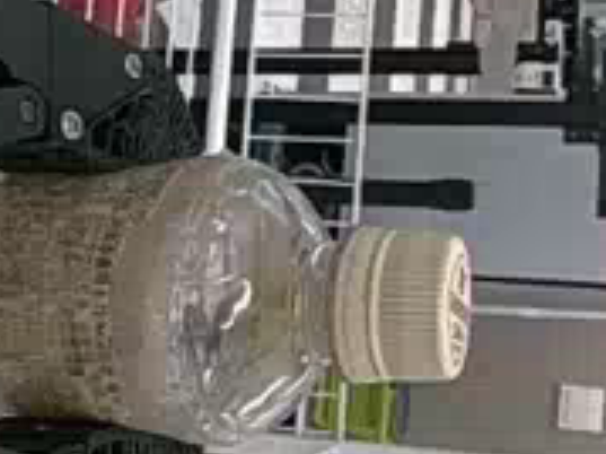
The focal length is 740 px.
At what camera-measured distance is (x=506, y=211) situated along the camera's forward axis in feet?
6.893

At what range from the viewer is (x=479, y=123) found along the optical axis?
4.501 ft

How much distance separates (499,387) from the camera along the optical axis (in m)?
1.991

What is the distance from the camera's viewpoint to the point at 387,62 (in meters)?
1.753

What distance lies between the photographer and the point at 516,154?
212.6 cm

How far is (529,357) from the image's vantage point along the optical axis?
6.456ft

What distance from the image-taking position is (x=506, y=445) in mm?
1956

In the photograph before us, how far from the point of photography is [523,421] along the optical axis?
194.8 centimetres
